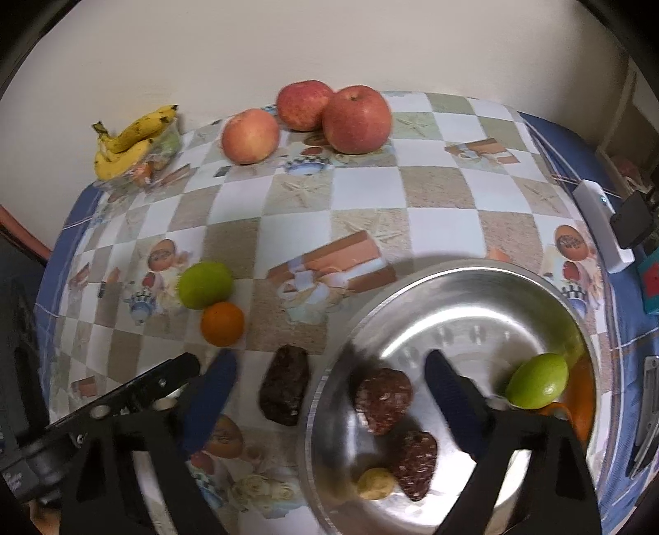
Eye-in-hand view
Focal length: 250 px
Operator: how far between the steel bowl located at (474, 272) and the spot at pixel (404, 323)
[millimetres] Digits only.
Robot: 61
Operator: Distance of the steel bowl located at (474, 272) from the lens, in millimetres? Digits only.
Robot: 153
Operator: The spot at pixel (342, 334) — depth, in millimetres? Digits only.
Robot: 152
